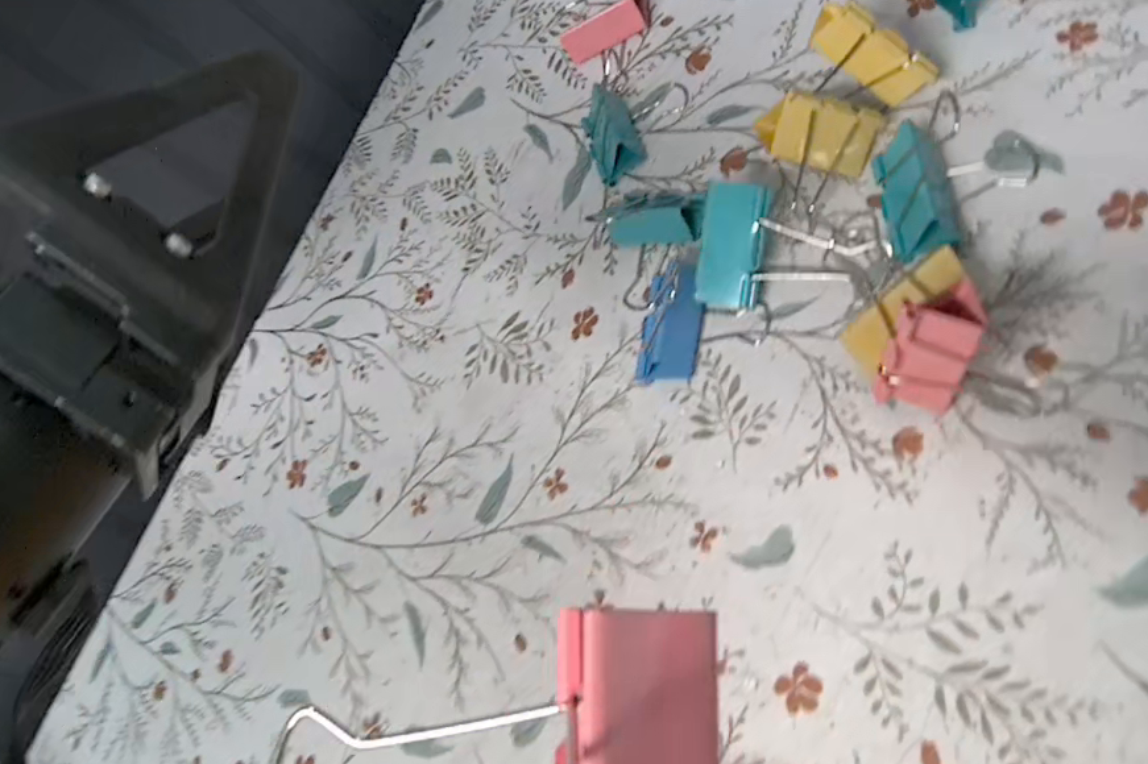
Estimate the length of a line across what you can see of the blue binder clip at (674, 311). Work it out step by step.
True span ≈ 5.2 cm
Endpoints: (663, 381), (683, 261)
Apparent span = √((683 − 663)² + (381 − 261)²) = 122 px
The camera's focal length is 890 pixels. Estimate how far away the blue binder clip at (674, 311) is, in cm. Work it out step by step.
Depth = focal length × true span / apparent span = 890 × 5.2 / 122 = 37.9 cm
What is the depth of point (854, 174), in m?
0.396
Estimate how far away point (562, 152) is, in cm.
52.3
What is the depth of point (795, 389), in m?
0.373
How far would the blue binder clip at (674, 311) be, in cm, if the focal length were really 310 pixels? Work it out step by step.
Depth = focal length × true span / apparent span = 310 × 5.2 / 122 = 13.2 cm
